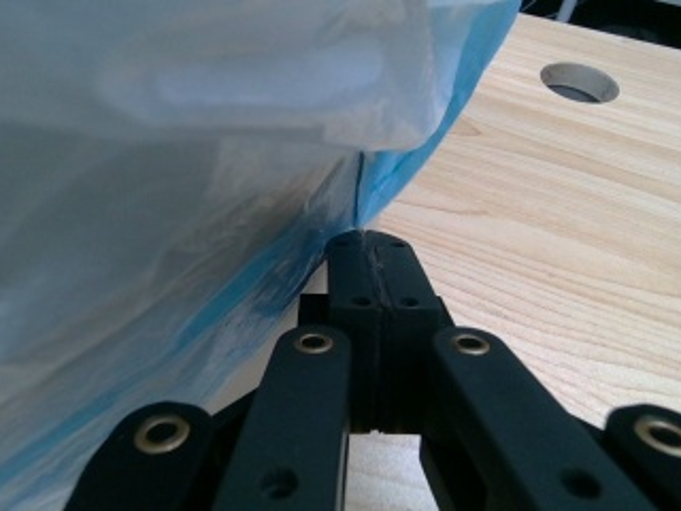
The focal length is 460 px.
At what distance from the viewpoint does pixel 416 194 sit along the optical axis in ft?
0.762

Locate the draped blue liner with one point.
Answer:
(90, 320)

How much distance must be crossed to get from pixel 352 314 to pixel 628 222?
0.206 metres

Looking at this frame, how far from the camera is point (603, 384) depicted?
175 millimetres

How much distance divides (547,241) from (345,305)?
0.550 ft

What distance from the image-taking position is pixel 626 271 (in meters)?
0.210

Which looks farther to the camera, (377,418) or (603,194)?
(603,194)

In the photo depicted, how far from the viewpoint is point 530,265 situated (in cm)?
20.9

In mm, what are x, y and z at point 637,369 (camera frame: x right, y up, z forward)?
(114, -44, 180)

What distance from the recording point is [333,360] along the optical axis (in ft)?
0.227

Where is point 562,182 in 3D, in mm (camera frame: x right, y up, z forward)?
(117, 39, 246)

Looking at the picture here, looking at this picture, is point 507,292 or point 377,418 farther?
point 507,292

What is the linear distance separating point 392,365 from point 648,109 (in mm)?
304

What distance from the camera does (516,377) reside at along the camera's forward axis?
6.6cm

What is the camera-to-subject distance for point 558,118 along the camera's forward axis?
28.4 centimetres

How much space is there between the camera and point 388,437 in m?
0.157

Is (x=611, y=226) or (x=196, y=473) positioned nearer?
(x=196, y=473)

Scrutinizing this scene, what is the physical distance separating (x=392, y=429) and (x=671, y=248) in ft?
0.672
